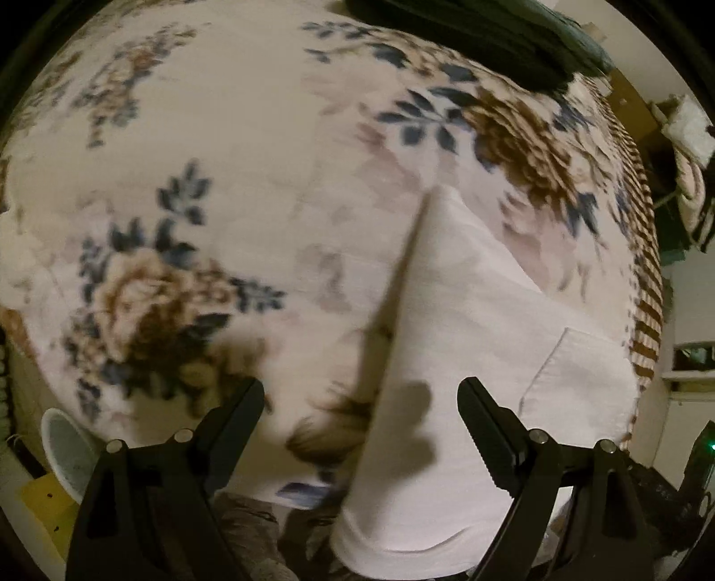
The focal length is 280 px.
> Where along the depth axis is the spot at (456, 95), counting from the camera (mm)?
Roughly 199 millimeters.
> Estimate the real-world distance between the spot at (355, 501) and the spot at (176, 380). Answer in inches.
Roughly 5.8 inches.
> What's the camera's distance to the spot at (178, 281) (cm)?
Roughly 15.8 centimeters.
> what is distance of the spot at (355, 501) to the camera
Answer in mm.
Roughly 146 millimeters.
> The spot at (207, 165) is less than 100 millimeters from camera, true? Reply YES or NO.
NO.
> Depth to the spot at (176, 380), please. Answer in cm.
Roughly 15.5 centimeters.
